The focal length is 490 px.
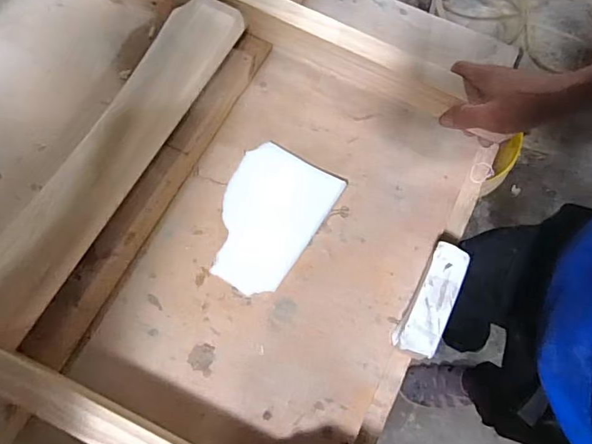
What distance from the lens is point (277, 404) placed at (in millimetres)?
515

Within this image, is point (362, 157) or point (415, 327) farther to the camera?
point (362, 157)

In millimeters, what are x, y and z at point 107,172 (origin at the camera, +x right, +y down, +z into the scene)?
(-199, -53, 552)

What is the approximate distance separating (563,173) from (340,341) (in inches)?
51.65

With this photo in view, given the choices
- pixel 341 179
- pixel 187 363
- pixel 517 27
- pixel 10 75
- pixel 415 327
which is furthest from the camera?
pixel 517 27

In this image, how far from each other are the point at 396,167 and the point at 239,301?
0.818ft

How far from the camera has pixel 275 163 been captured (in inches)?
23.66

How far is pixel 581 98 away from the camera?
1.517ft

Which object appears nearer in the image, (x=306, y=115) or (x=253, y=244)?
(x=253, y=244)

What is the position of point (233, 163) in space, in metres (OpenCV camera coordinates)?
(-0.075, -0.072, 0.617)

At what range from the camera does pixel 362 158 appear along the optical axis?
61.0 cm

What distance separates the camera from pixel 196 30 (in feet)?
1.993

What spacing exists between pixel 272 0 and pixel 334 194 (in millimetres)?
241

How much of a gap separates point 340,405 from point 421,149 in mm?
324

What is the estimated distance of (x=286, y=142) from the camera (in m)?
0.625

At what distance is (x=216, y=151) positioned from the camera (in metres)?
0.622

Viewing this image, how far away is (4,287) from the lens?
49.7cm

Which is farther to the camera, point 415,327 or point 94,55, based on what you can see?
point 94,55

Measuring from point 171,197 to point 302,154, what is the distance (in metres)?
0.165

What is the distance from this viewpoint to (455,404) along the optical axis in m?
1.254

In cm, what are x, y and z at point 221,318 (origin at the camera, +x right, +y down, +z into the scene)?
(-8.0, 10.7, 55.3)

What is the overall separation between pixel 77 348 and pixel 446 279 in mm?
391

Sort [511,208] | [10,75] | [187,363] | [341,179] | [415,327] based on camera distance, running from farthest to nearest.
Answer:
[511,208] > [10,75] > [341,179] > [187,363] > [415,327]
